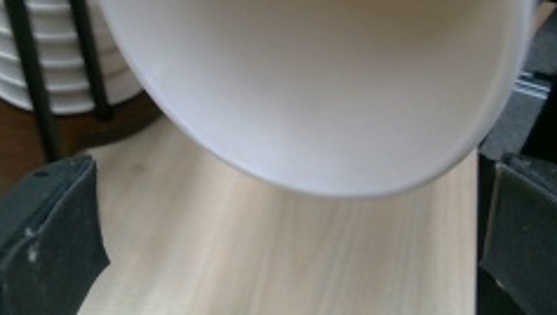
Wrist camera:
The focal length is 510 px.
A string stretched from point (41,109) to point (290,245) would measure 11.0 cm.
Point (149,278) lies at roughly 19.3 cm from the camera.
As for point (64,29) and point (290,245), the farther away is point (290,245).
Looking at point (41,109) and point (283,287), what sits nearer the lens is point (41,109).
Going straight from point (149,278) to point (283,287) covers 5.2 cm.
